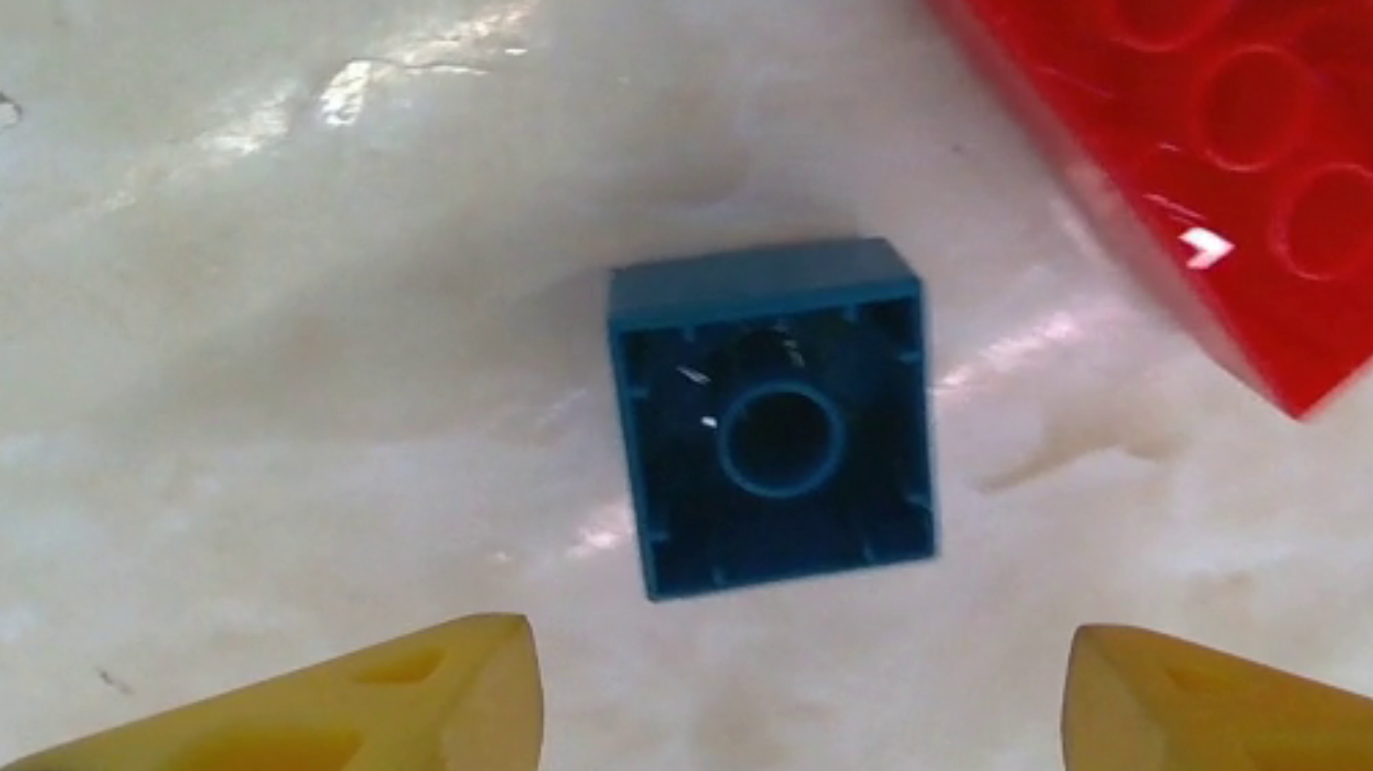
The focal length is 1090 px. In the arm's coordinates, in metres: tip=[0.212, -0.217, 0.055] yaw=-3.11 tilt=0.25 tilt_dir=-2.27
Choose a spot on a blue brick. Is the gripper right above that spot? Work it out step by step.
Blue brick: at (767, 366)
Spot straight below the gripper: (765, 538)
Offset right in the picture ≈ 0.001 m
Offset up in the picture ≈ 0.019 m
Picture right, in the arm's axes = (cos(yaw), sin(yaw)) = (cos(-3.11), sin(-3.11)) = (-1.000, -0.032)
Picture up, in the arm's axes = (-sin(yaw), cos(yaw)) = (0.032, -1.000)
Move = offset right × picture right + offset up × picture up = 0.001 × (-1.000, -0.032) + 0.019 × (0.032, -1.000) = (0.000, -0.019) m
Goal = tip + move = (0.212, -0.217) + (0.000, -0.019) = (0.212, -0.236) m
Distance to move = √(0.000² + (-0.019)²) = 0.019 m
Lined up (within 0.02 m)? 0.019 < 0.02, so yes
